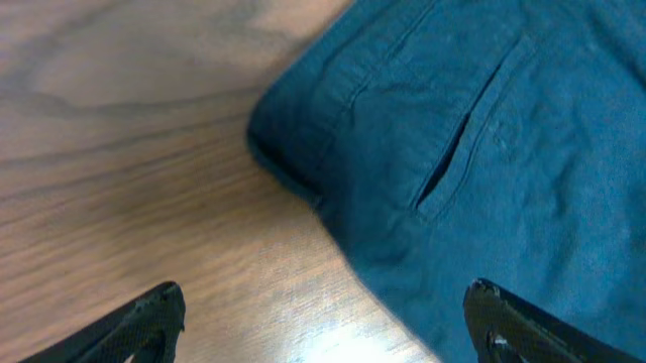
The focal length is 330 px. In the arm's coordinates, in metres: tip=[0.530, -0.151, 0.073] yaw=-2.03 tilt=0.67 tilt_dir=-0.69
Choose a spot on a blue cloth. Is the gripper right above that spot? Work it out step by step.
Blue cloth: at (447, 126)
Where the gripper would land: (296, 274)
Offset right in the image: about 0.089 m
Offset up in the image: about 0.086 m
Image right, in the arm's axes = (cos(yaw), sin(yaw)) = (cos(-2.03), sin(-2.03)) = (-0.443, -0.896)
Image up, in the arm's axes = (-sin(yaw), cos(yaw)) = (0.896, -0.443)
Move = offset right * image right + offset up * image up = 0.089 * (-0.443, -0.896) + 0.086 * (0.896, -0.443) = (0.038, -0.118) m
New position = tip + move = (0.530, -0.151) + (0.038, -0.118) = (0.568, -0.269) m
Distance to move = sqrt(0.038^2 + (-0.118)^2) = 0.124 m
Lined up (within 0.02 m)? 0.124 >= 0.02, so no
